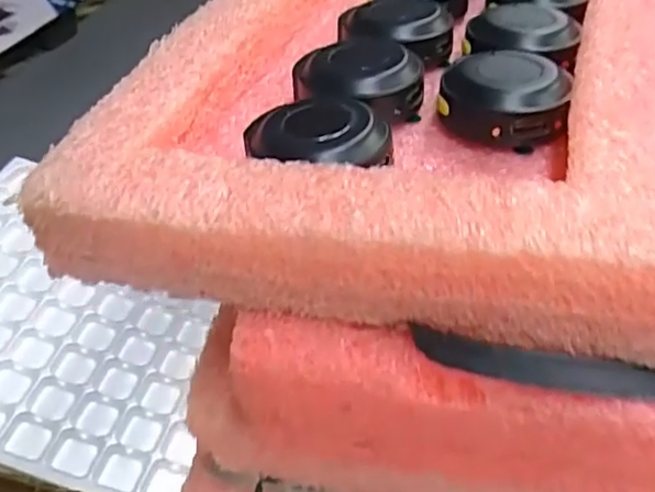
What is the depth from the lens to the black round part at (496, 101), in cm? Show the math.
Edge pixels: (436, 101), (570, 101)
Physical span across the line of sight ≈ 3.0 cm
Span in pixels = 570 - 436 = 134 px
Focal length ≈ 690 px
Distance from the camera = focal length × physical span / span in pixels = 690 × 3.0 / 134 = 15.4 cm
